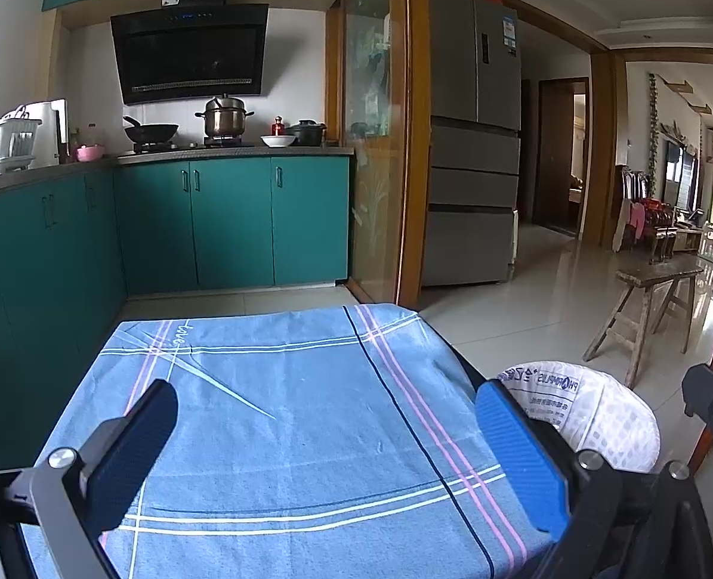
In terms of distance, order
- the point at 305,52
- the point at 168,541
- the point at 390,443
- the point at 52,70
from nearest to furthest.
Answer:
the point at 168,541 < the point at 390,443 < the point at 52,70 < the point at 305,52

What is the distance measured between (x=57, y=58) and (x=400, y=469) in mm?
2683

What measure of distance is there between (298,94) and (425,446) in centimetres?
234.4

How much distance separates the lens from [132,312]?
1.650m

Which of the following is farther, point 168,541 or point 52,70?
point 52,70

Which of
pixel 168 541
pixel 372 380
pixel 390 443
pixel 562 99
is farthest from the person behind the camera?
pixel 562 99

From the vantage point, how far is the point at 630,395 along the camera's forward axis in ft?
1.466

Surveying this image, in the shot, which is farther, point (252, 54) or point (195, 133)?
point (195, 133)

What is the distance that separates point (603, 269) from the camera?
9.276ft

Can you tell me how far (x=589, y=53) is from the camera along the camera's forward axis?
10.195 feet

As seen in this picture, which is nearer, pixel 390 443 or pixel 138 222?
pixel 390 443

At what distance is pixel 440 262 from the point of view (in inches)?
82.83

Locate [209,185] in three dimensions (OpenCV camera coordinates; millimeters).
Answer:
(-742, -533, 1712)

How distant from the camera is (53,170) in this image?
34.50 inches

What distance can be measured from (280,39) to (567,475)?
2.616m

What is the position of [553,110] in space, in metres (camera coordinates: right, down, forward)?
(2.779, -2.420, 4.106)

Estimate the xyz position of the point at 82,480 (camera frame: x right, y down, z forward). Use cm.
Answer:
(-6.0, 4.4, 5.7)

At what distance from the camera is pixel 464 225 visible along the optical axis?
2.072 m

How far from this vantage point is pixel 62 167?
94.3 centimetres

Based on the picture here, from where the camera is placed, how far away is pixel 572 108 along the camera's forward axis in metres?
4.056

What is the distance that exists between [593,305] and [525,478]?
8.161ft

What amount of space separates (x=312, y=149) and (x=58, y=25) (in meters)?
1.811

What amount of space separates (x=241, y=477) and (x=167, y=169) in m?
1.738
